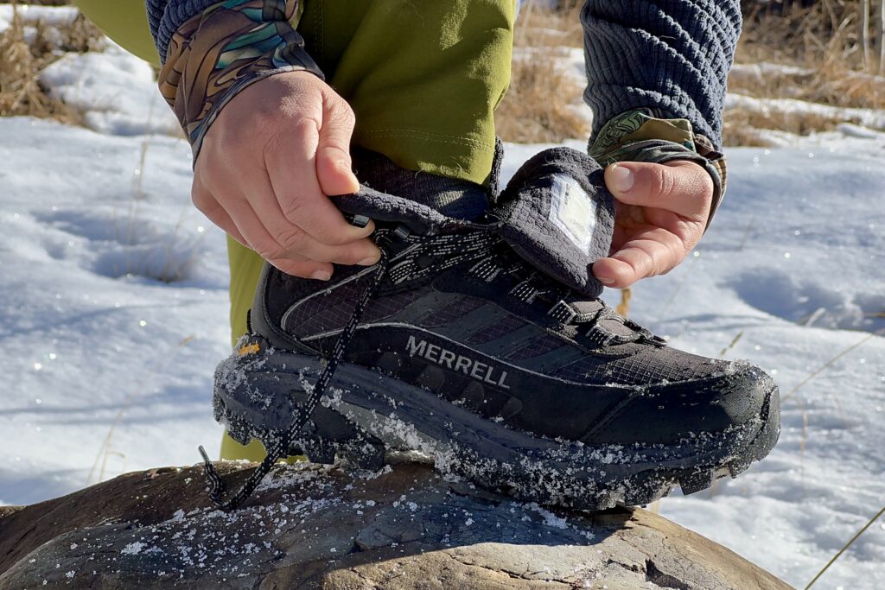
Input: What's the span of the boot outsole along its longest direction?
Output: 0.287 m
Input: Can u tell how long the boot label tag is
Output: 0.045 m
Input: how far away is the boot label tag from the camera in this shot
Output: 0.675 m
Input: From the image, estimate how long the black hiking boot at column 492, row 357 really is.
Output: 0.276 m
